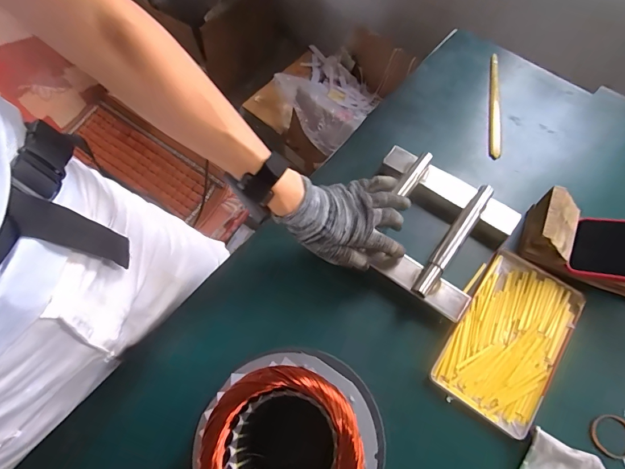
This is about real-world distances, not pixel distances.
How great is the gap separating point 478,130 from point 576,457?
1.440ft

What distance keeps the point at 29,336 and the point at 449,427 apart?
0.423 m

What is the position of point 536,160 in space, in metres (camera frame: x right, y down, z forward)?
(0.339, -0.112, 0.573)

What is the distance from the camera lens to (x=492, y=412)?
0.427 meters

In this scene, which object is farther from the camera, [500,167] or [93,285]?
[500,167]

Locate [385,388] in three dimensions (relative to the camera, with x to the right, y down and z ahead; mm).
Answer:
(87, 183, 455)

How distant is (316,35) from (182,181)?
1.036 metres

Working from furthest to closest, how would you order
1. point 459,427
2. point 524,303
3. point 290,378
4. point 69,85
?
1. point 69,85
2. point 524,303
3. point 459,427
4. point 290,378

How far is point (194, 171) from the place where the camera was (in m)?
0.804

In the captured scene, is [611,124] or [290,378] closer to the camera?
[290,378]

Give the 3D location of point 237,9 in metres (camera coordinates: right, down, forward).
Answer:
(-0.313, -0.938, 1.614)

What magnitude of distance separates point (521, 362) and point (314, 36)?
57.43 inches

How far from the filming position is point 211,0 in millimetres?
1315

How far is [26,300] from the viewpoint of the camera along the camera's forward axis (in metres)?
0.298

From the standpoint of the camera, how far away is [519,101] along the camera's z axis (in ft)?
1.999

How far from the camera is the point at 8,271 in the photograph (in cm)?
28.9

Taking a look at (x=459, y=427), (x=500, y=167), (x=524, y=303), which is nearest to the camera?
(x=459, y=427)

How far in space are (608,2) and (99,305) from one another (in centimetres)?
142.4

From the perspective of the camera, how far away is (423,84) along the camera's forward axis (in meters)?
0.634

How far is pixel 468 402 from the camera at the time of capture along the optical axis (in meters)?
0.433

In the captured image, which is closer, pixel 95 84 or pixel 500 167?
pixel 500 167

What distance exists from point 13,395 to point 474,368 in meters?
0.470

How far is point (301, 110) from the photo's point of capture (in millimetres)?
985
